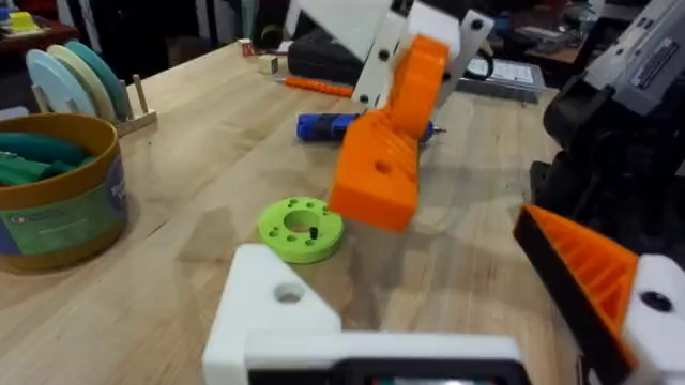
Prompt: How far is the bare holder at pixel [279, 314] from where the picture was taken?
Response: 121 mm

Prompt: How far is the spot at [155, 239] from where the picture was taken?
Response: 399 mm

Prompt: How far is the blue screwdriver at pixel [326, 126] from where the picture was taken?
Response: 571 mm

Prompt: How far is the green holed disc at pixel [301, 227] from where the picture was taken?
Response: 423 mm

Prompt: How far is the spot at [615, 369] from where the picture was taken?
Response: 134 mm

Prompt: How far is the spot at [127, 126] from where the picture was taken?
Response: 571 mm

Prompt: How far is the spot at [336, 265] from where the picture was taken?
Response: 386 mm

